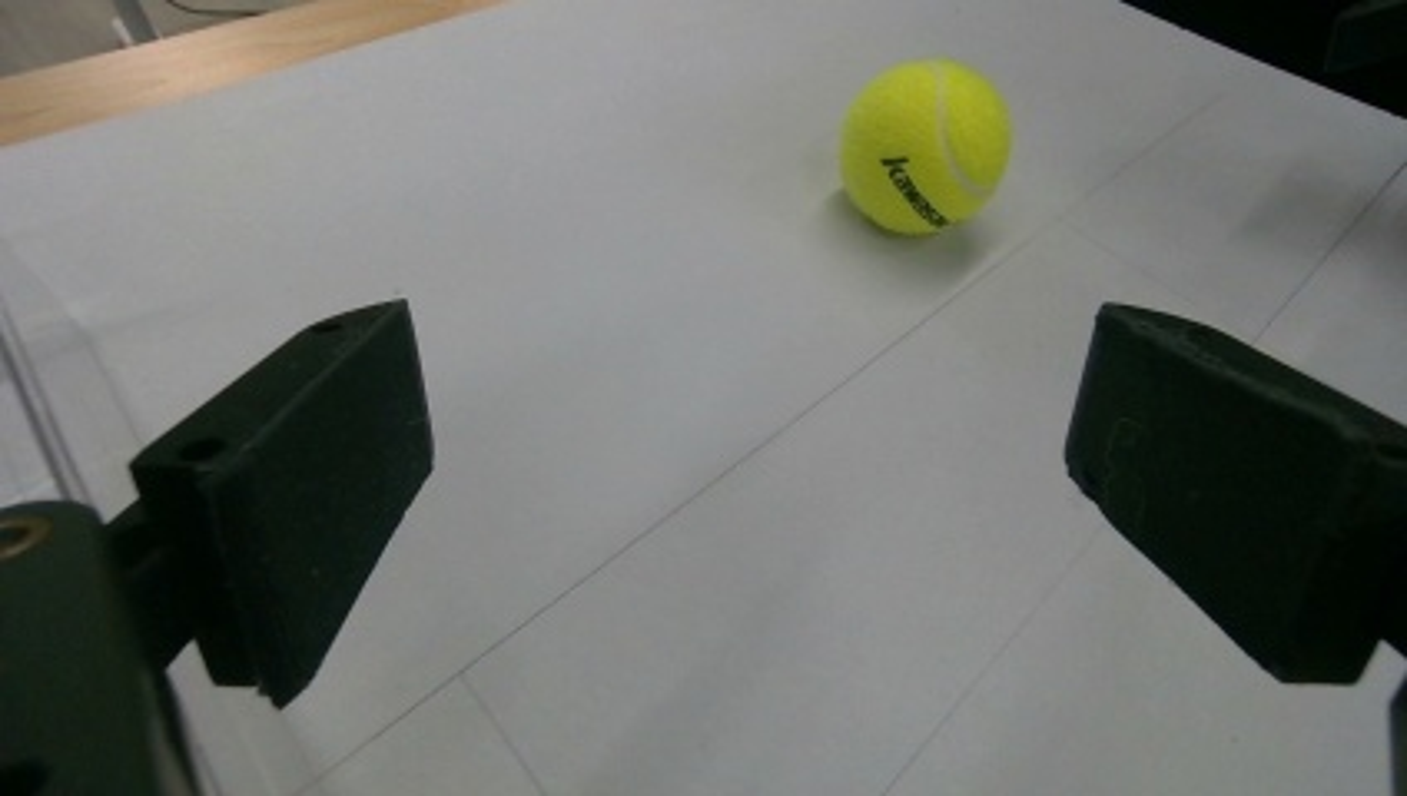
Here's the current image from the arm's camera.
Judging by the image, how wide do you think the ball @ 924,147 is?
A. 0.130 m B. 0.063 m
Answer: B
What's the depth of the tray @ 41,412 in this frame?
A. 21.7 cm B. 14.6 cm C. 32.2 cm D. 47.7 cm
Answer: A
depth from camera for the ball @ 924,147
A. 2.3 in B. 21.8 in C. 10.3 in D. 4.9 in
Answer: C
